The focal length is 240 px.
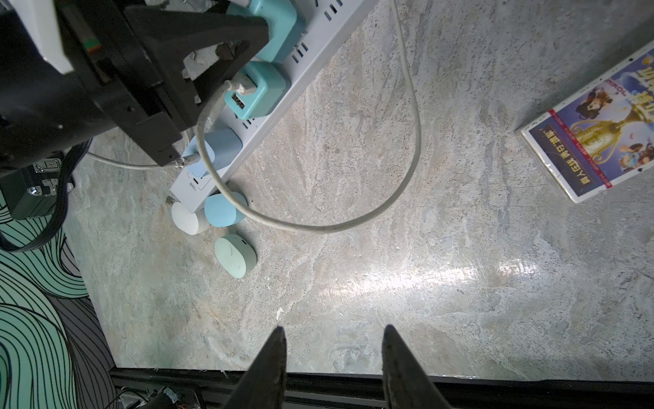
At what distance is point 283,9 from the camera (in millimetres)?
169

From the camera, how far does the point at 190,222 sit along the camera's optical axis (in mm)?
343

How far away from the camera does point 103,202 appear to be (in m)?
0.497

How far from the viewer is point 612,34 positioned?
0.158 meters

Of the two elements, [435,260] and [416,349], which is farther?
[416,349]

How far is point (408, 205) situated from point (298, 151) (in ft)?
0.433

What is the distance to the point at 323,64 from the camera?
0.242 metres

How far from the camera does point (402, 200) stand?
0.237 metres

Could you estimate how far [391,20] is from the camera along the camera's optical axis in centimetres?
21.2

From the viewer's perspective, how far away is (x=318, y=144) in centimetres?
26.5

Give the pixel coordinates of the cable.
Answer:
[418, 139]

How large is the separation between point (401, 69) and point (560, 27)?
0.359ft

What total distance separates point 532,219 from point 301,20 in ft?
0.779

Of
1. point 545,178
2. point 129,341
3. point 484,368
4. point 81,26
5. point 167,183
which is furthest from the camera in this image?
point 129,341

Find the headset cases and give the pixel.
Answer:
[223, 208]

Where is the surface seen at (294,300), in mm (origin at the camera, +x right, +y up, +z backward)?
(-43, -118, -321)

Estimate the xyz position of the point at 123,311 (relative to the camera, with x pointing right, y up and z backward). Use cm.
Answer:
(-46.3, -22.8, -55.6)

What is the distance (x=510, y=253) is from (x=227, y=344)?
41.7cm

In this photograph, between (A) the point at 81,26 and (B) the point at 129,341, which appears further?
(B) the point at 129,341
